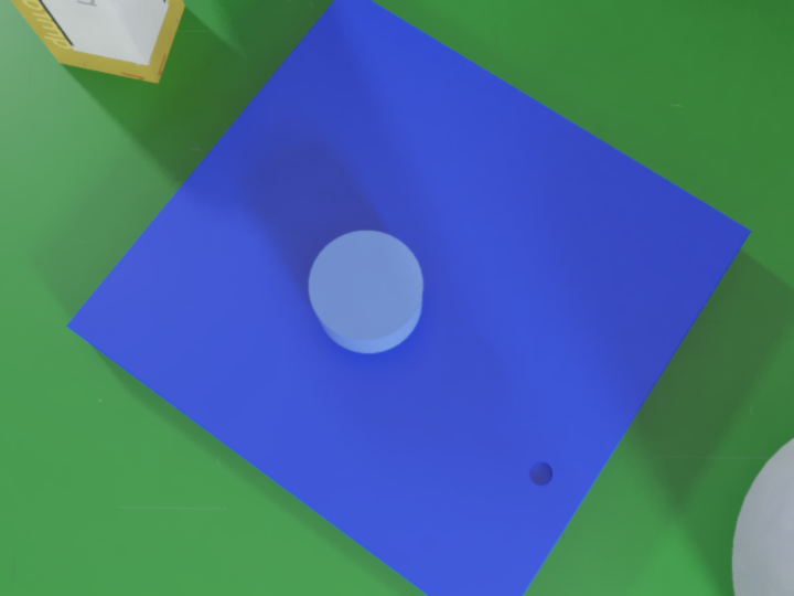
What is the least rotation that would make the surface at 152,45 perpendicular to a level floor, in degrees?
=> 0 deg
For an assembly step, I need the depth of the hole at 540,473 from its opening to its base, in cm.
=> 0.3 cm
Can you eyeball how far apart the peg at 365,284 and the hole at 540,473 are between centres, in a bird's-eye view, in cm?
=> 9.3 cm
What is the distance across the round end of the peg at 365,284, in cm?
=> 4.2 cm
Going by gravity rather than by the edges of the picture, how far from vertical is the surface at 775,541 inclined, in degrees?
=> 2 deg
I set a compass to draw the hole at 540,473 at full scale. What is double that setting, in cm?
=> 0.9 cm
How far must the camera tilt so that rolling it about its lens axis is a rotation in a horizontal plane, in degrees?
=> 15 deg
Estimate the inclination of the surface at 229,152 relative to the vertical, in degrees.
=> 90 deg
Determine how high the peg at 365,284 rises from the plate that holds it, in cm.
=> 2.4 cm
